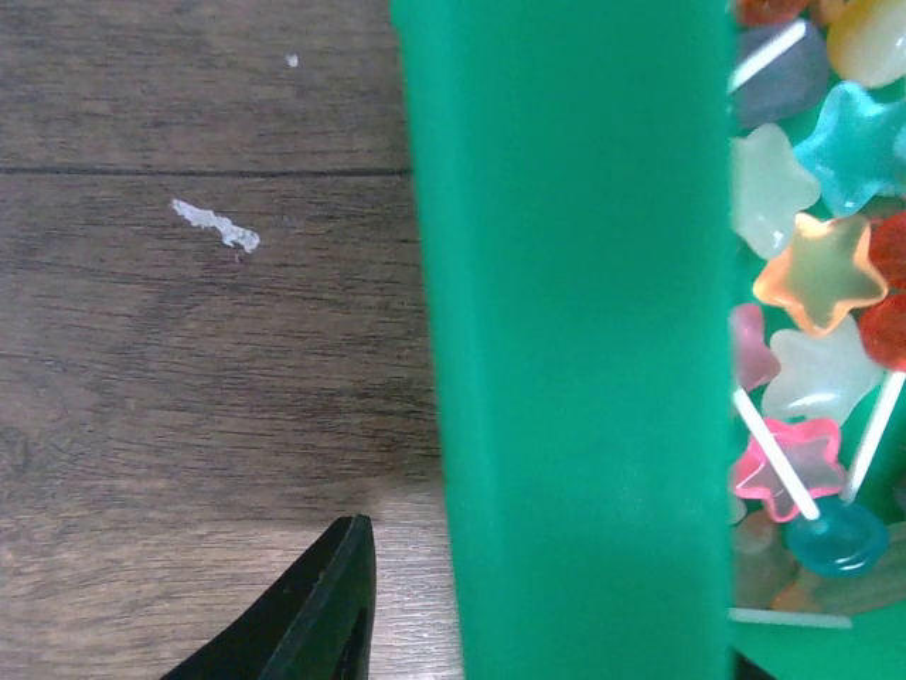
Measured along the approach axis, the fingertips are short of the candies at (x=810, y=291) by 15 millimeters.
To point right at the candies at (x=810, y=291), I need to shift 58 millimeters right and 41 millimeters up.
